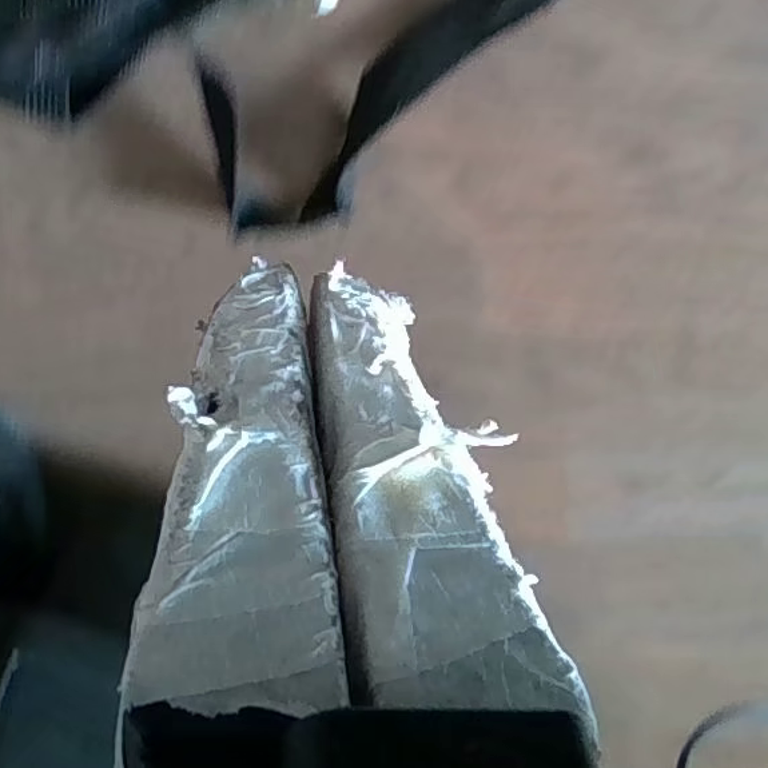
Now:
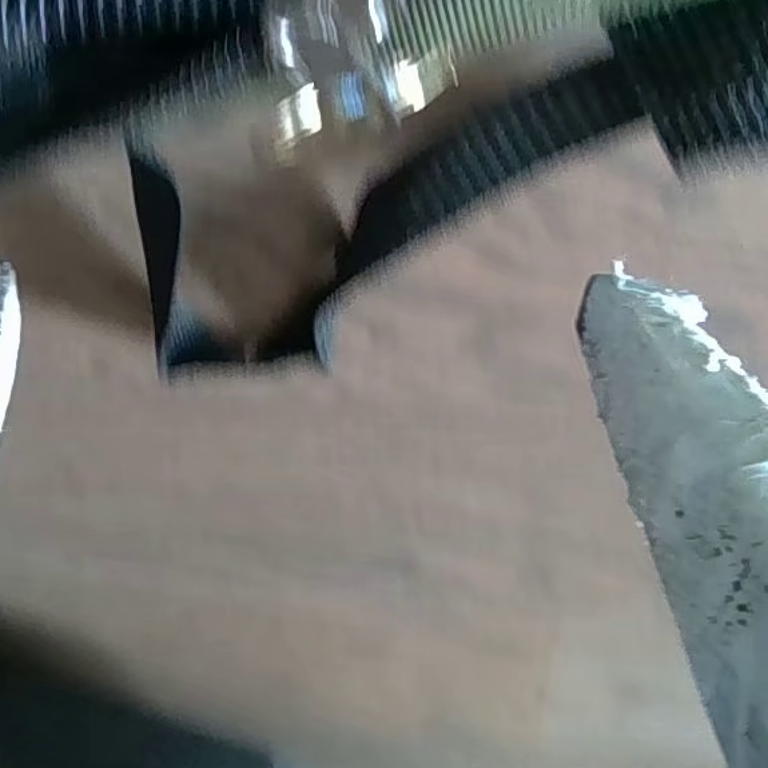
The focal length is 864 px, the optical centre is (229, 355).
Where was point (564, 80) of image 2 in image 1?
out of view
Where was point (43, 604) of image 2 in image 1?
[159, 458]
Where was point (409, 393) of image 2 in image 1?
[416, 236]
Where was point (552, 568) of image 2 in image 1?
[549, 374]
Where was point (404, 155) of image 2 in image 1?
[384, 52]
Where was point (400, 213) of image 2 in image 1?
[383, 98]
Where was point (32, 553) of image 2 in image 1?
[148, 411]
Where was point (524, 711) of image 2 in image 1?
[551, 512]
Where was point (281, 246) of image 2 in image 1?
[308, 131]
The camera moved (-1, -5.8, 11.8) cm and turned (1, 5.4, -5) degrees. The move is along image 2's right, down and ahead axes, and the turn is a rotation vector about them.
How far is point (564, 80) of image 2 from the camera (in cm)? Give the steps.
In image 1: out of view, so can't triangulate
Estimated depth ~ 22.6 cm
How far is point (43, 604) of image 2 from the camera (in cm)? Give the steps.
In image 1: (159, 458)
Lens distortion: small
Without the rotation = (159, 458) rotated by (-1, -5.4, 5) degrees = (66, 465)
Shift in y = 465 - 604 = -139 px
Pixels from centre = 465 - 355 = 110 px
Depth = (focal length * move down - pixels from centre * move ahead) / shift = (864 * (-5.8) - 110 * 11.8) / (-139) = (-5011.2 - 1298) / (-139) = -6309.2 / (-139) = 45.4 cm
